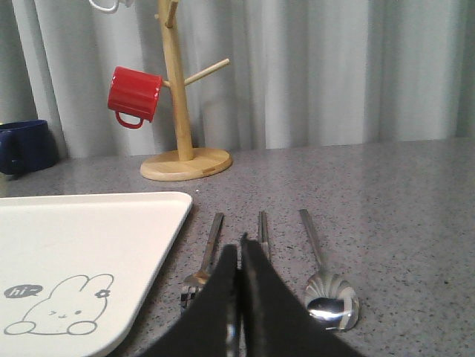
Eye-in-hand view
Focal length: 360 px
Going 3.5 in along the direction the fingers point: short of the fork @ (209, 241) still? Yes or no?
Answer:
yes
Going 5 in along the direction the fingers point: short of the tray @ (90, 231) still? Yes or no?
Answer:
yes
Going 20 in along the direction the fingers point: short of the chopsticks @ (261, 227) still? Yes or no?
Answer:
no
Going 3 in along the direction the fingers point: short of the spoon @ (326, 291) still? Yes or no?
Answer:
yes
I need to center on the chopsticks @ (261, 227). Shift left or right?
Answer:
To bring the tool in line with the chopsticks @ (261, 227), nudge it right.
The spoon @ (326, 291), relative to the gripper: left side or right side?
Answer:
For alignment with the spoon @ (326, 291), the direction of travel is right.
Compute the lateral displacement of the tray @ (90, 231) from the center of the fingertips. A rough figure will do.
Answer:
With respect to the gripper tips, the lateral displacement of the tray @ (90, 231) is 6 in to the left.
Where does the fork @ (209, 241) sit, left or right, with respect to the gripper?
Answer:
The lateral correction needed for the fork @ (209, 241) is to the left.
